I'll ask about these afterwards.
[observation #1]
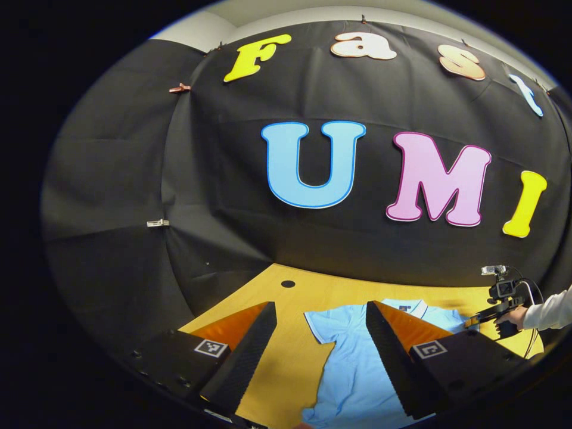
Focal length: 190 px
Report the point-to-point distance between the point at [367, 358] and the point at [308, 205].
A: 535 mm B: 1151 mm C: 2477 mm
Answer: A
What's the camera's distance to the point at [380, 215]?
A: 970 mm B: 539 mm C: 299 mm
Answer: B
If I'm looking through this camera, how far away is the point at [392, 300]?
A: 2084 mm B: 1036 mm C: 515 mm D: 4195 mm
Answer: C
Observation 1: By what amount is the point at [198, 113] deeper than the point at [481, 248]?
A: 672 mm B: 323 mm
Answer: B
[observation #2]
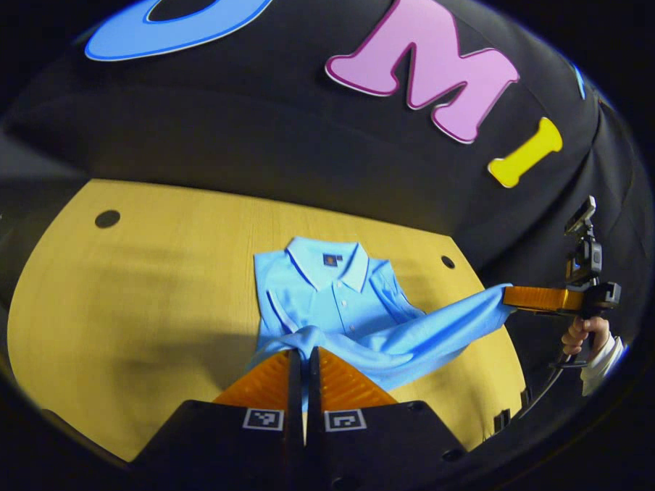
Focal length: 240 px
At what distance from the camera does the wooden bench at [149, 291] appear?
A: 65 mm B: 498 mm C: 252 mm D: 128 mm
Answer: C
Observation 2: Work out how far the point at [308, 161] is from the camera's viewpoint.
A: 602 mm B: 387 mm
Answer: B
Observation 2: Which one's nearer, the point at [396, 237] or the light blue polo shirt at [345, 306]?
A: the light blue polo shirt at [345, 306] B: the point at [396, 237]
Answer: A
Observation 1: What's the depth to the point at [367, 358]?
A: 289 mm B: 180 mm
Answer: A
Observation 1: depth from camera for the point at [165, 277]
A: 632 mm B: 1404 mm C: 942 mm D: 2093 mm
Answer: A
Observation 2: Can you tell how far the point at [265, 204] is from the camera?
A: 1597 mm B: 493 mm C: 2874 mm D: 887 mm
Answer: B
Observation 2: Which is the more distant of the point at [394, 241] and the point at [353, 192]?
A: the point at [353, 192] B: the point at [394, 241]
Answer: B
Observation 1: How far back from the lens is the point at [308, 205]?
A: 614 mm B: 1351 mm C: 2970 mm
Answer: A
